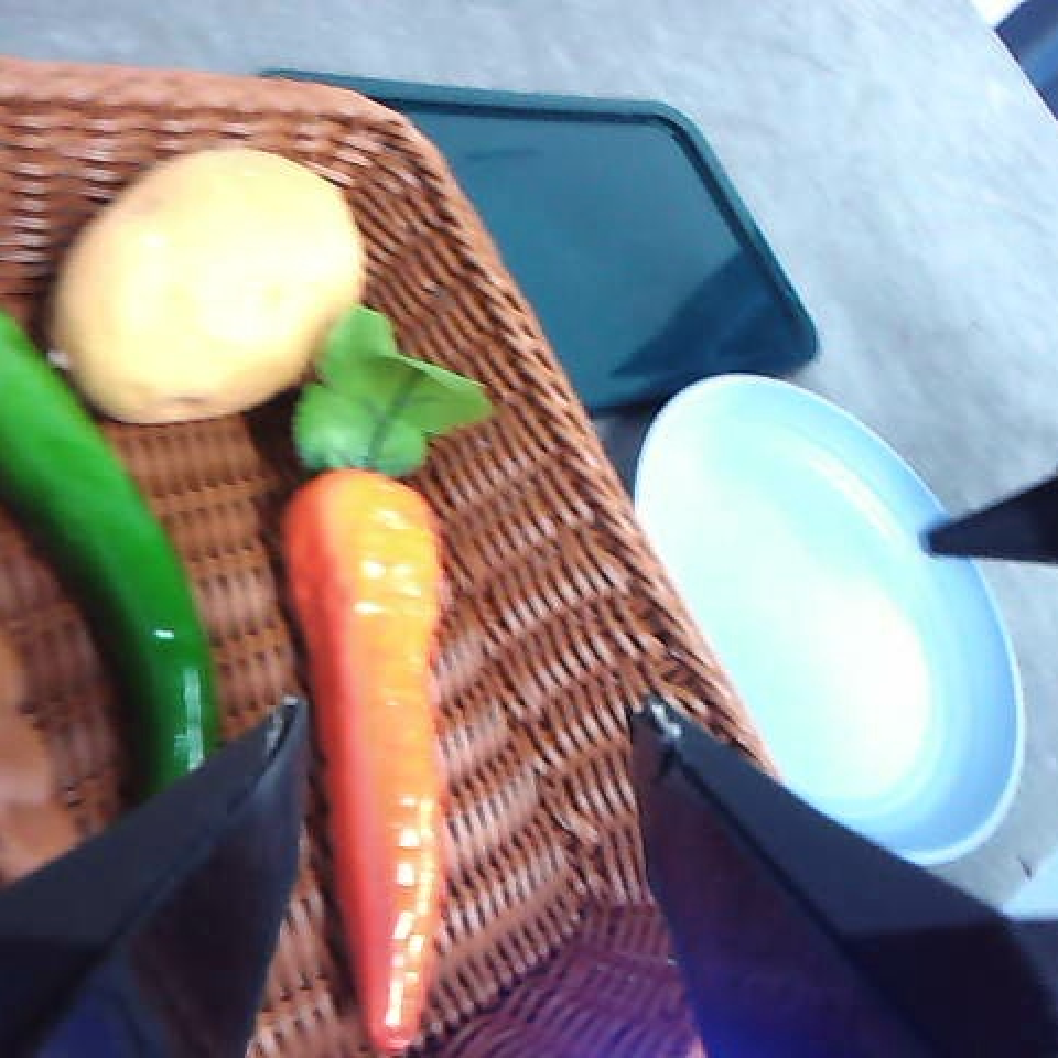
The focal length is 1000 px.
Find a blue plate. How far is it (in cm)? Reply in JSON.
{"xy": [865, 651], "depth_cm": 42.5}
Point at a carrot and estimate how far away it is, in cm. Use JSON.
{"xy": [360, 534], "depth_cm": 26.0}
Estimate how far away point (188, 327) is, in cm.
24.5
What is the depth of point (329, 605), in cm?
25.8
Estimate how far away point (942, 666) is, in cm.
44.8
